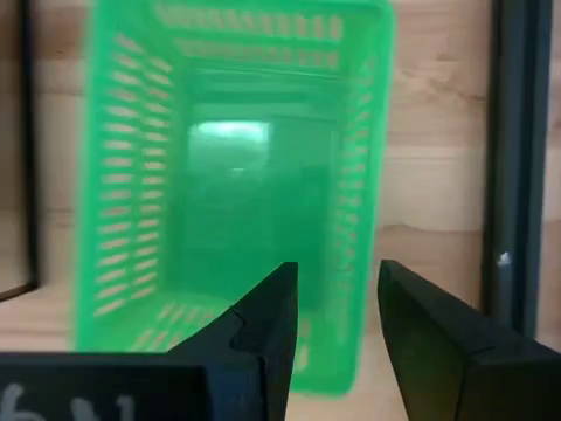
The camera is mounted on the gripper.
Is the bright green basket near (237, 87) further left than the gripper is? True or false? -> true
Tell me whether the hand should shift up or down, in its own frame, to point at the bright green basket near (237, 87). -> The gripper should go up.
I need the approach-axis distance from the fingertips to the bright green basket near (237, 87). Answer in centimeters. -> 11 centimeters or so.
